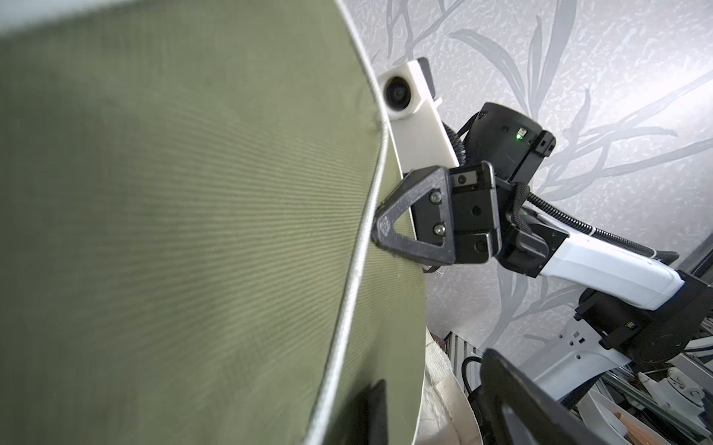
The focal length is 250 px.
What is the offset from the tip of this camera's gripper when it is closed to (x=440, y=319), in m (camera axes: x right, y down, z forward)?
(0.275, 0.246, 0.705)

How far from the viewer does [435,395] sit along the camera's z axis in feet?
0.966

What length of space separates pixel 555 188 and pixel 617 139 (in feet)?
0.463

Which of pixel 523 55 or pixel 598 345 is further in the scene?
pixel 523 55

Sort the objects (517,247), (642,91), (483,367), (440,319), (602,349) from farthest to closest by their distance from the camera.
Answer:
1. (440,319)
2. (642,91)
3. (602,349)
4. (517,247)
5. (483,367)

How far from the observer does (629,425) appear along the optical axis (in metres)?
0.674

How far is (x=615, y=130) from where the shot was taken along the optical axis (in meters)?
0.544

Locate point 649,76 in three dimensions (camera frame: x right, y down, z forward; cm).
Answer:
(59.8, -27.6, 50.6)

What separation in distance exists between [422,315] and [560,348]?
14.36 inches

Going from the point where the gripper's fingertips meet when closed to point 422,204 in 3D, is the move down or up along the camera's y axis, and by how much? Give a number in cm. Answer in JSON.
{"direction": "up", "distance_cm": 6.1}

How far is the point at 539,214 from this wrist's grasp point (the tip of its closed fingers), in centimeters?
28.5

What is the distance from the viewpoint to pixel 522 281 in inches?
26.80

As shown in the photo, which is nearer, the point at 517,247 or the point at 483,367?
the point at 483,367

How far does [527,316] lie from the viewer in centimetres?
69.6

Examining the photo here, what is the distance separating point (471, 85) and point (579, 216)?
400 mm

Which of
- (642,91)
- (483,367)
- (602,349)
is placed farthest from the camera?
(642,91)

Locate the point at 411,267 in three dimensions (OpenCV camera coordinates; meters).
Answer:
(0.036, 0.028, 0.160)

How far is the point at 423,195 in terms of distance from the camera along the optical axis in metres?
0.166

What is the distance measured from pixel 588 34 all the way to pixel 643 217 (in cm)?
39.5

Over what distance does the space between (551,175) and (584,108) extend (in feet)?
0.480

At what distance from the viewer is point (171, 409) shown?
0.162 feet

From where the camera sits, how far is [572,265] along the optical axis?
10.69 inches

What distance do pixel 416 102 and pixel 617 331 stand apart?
0.401 m

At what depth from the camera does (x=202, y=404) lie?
0.054 metres

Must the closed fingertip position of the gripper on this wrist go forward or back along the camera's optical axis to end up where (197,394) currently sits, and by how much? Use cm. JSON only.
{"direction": "back", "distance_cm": 4.2}

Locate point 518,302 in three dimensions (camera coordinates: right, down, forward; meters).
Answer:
(0.457, 0.213, 0.696)
